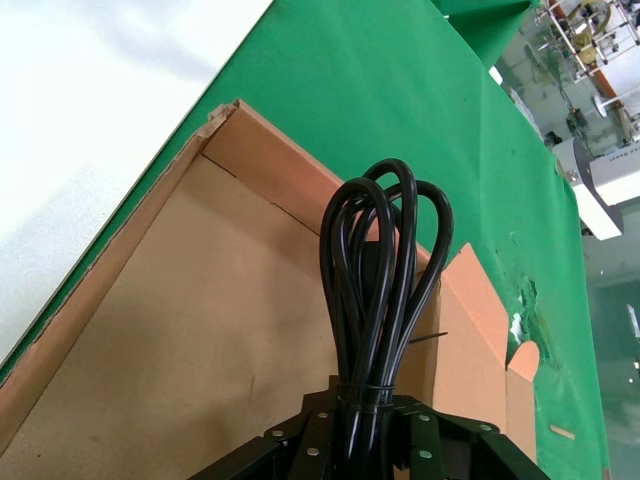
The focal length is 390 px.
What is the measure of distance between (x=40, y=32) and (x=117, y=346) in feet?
0.523

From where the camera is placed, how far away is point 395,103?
16.34 inches

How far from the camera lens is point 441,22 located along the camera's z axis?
1.852 feet

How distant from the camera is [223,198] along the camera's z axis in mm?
239

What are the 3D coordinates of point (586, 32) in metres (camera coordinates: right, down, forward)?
(2.742, -2.182, 4.017)

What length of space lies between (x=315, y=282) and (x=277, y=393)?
7.7 centimetres

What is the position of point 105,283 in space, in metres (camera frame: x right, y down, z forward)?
(-0.095, 0.018, 0.170)

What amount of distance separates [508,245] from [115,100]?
439 mm

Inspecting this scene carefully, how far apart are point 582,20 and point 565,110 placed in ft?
3.259

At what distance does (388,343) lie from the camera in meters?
0.125

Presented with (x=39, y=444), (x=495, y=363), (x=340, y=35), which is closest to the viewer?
(x=39, y=444)

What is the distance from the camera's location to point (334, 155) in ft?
1.059

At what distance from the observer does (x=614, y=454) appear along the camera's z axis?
201.3 centimetres

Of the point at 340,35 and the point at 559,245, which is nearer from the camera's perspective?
the point at 340,35

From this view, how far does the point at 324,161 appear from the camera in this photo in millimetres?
312

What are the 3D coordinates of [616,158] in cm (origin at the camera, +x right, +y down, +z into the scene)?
(189.4, -54.2, 249.2)

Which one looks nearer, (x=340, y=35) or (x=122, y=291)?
(x=122, y=291)

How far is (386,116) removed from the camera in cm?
39.5

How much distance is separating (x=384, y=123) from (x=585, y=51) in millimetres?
5022

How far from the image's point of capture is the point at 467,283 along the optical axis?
1.002ft

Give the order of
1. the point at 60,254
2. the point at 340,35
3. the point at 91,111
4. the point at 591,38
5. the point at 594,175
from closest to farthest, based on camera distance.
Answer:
the point at 60,254 < the point at 91,111 < the point at 340,35 < the point at 594,175 < the point at 591,38

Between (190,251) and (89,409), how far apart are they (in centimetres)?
8.7

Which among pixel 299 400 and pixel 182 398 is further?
pixel 299 400
